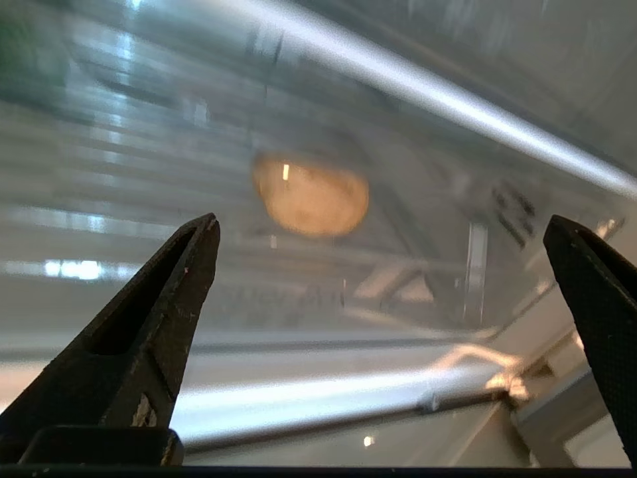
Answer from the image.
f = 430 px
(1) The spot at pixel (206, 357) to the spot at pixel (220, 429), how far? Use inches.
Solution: 2.2 in
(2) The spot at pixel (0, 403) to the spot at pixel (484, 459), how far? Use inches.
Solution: 12.8 in
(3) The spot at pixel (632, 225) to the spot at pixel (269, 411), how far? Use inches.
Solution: 9.4 in
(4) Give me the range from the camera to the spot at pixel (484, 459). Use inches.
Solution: 13.3 in
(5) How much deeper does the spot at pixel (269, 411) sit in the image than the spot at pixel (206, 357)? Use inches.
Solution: 1.5 in
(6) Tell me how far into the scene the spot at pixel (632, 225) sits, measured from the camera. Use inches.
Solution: 9.3 in
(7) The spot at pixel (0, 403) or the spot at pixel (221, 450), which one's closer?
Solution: the spot at pixel (0, 403)
